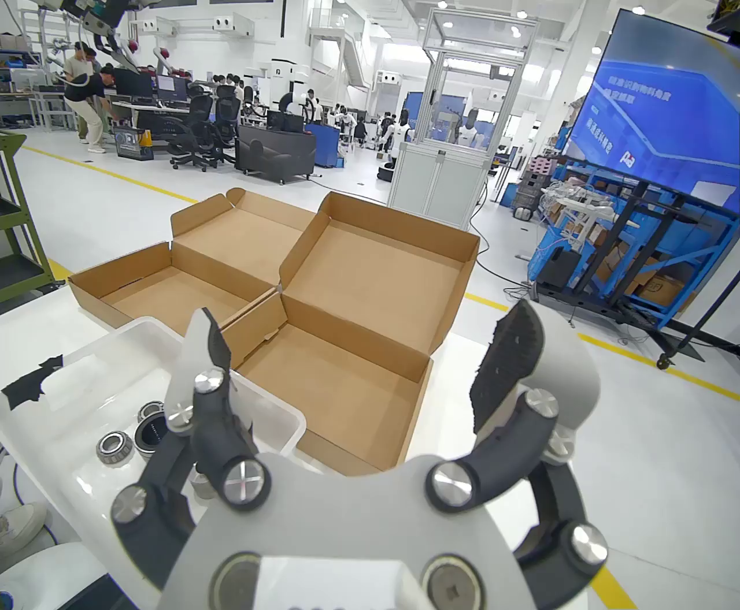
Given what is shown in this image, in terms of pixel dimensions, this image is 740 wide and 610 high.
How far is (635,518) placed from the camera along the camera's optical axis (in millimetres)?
974

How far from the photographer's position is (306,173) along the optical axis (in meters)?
3.953

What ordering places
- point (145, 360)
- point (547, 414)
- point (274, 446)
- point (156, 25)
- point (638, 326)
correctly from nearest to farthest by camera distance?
point (547, 414)
point (274, 446)
point (145, 360)
point (638, 326)
point (156, 25)

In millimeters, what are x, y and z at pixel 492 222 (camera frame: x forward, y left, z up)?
(4084, -1935, 1088)

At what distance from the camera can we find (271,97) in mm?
3386

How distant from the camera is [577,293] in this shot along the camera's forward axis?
2.266 meters

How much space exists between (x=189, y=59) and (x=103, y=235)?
18.494 ft

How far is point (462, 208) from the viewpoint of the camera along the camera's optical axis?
2.911m

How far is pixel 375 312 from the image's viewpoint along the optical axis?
1.686ft

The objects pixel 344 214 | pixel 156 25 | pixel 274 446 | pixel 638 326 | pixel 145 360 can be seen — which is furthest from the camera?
pixel 156 25

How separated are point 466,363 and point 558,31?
6.195 m

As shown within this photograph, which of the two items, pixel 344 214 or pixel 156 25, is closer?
pixel 344 214

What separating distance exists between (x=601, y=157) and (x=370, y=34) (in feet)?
20.493

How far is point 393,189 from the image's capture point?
3126mm

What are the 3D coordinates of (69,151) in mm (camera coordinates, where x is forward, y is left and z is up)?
(3254, 3771, 1848)

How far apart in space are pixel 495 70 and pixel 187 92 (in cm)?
380.1

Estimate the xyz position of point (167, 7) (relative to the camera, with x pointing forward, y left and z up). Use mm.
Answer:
(4609, 3629, 5377)

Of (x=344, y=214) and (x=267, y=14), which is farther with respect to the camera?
(x=267, y=14)

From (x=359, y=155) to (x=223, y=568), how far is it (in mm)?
6855

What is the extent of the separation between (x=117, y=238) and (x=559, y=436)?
2.506 metres

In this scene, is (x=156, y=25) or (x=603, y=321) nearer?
(x=603, y=321)

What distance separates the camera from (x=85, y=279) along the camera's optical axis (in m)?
0.496

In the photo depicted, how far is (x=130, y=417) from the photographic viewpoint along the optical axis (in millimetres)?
371
